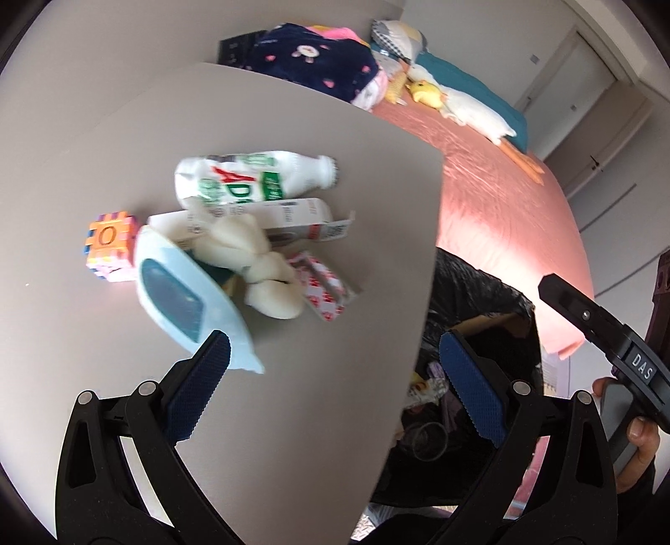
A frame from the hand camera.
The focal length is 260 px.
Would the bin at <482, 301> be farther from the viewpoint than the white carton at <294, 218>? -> Yep.
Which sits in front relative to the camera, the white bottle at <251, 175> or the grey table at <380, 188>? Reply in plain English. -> Of the white bottle at <251, 175> and the grey table at <380, 188>, nearest the camera position is the white bottle.
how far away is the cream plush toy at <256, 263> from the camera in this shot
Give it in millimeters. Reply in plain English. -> From the viewpoint of this photo, the cream plush toy at <256, 263> is 137 mm away.
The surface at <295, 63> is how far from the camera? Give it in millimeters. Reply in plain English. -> The range from the camera to the surface at <295, 63> is 406 mm.
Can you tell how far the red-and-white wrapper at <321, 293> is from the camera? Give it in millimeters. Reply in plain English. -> Along the camera's viewing axis, the red-and-white wrapper at <321, 293> is 184 mm out.
